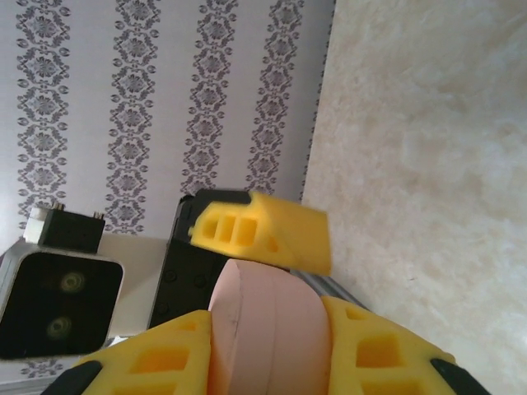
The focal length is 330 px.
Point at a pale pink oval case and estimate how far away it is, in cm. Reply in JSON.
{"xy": [272, 333], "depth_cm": 7.2}
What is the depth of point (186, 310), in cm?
16.0
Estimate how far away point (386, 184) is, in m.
0.451
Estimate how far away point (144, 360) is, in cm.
6.9
